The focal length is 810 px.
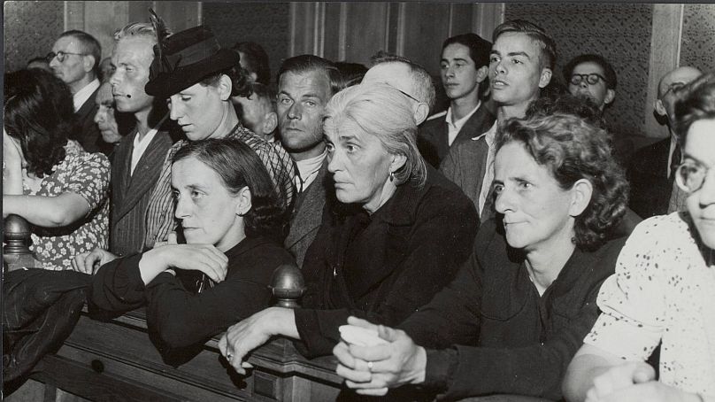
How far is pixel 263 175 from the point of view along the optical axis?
261 centimetres

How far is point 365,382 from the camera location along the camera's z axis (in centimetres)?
171

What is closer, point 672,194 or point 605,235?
point 605,235

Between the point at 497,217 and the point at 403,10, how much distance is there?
9.82 ft

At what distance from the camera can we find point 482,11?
4.73m

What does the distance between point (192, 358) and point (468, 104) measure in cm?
240

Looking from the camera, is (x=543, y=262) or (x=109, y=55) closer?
(x=543, y=262)

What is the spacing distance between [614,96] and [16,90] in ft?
8.53

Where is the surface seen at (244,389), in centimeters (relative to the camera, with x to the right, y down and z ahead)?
(-30, 50, 216)

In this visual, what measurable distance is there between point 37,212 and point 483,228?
5.55ft

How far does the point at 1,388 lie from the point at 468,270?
5.24ft

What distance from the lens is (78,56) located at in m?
4.78

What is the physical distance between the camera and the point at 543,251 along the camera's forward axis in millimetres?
2076

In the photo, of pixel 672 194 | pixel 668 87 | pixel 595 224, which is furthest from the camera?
pixel 668 87

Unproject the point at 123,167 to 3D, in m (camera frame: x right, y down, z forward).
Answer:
(-1.02, -0.14, 3.52)

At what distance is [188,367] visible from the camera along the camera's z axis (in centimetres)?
229

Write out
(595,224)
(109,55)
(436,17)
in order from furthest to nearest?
1. (109,55)
2. (436,17)
3. (595,224)

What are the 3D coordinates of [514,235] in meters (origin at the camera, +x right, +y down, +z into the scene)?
(0.40, 0.09, 2.06)

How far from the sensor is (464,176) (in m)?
3.25

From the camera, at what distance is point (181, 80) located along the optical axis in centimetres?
307

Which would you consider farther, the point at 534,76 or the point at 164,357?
the point at 534,76

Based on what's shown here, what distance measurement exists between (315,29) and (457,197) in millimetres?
3185

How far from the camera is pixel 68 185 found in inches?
123
